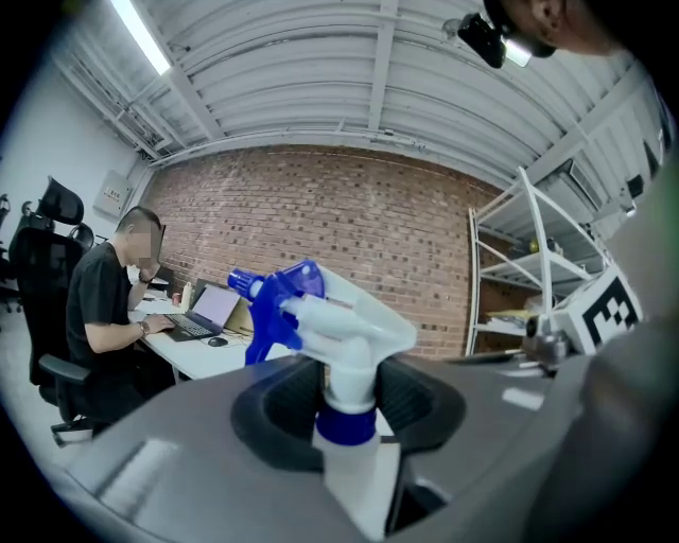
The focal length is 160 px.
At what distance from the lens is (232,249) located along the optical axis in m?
1.143

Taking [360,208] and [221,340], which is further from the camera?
[360,208]

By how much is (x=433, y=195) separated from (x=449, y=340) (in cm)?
119.7

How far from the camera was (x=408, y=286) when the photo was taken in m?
1.075

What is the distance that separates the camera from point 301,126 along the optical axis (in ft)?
4.411

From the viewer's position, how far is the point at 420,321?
103.0 centimetres

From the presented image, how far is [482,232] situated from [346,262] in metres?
1.237

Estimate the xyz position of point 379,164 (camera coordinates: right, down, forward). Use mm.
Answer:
(342, -963, 1271)

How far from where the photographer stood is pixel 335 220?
46.10 inches

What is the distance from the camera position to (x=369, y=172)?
4.110 ft

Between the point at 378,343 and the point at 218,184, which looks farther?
the point at 218,184

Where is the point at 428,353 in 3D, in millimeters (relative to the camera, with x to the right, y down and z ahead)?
(617, 589, 987)

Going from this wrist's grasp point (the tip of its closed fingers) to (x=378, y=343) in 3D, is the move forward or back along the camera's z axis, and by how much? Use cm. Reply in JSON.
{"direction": "back", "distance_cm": 2.9}

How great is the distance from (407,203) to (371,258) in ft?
1.885

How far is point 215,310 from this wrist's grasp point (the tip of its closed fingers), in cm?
96.9

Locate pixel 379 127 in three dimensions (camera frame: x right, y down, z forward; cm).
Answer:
(39.6, -150.5, 131.9)

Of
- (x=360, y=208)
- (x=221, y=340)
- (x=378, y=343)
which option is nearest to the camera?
(x=378, y=343)

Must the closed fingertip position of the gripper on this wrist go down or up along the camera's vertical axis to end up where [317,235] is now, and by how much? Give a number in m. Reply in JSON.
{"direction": "up", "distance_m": 0.313}

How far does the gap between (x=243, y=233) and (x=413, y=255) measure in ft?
4.387

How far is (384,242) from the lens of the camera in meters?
1.135

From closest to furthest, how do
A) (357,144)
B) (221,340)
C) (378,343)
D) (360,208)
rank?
(378,343) → (221,340) → (360,208) → (357,144)

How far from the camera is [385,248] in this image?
112.7 centimetres

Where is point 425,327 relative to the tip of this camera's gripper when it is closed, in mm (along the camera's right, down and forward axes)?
(589, 343, 912)

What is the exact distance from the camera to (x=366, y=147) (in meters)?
1.310

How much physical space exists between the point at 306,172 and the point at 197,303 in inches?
51.34

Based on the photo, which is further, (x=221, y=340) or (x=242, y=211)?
(x=242, y=211)

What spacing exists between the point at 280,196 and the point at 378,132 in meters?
1.108
